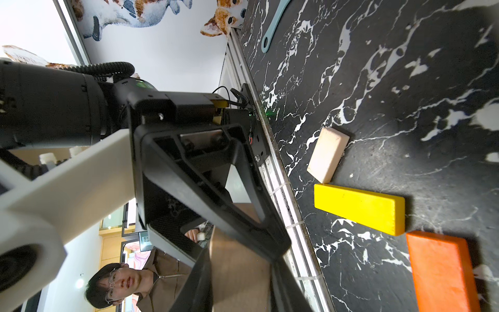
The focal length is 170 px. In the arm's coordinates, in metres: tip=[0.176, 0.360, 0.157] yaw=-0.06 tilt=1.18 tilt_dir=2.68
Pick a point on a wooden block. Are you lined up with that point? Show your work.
Wooden block: pixel (373, 209)
Going straight down, the gripper lands at: (389, 215)
Error right in the picture ≈ -0.013 m
Error up in the picture ≈ 0.000 m
Picture right, in the arm's axes = (cos(yaw), sin(yaw)) = (cos(-0.06), sin(-0.06)) = (0.998, -0.060)
Picture up, in the arm's axes = (-sin(yaw), cos(yaw)) = (0.060, 0.998)
Move = error right * picture right + error up * picture up = -0.013 * (0.998, -0.060) + 0.000 * (0.060, 0.998) = (-0.013, 0.001) m
New position = tip + move = (0.176, 0.360) + (-0.013, 0.001) = (0.163, 0.361) m
Distance to move = sqrt((-0.013)^2 + 0.001^2) = 0.013 m
Lined up (within 0.02 m)? 0.013 < 0.02, so yes
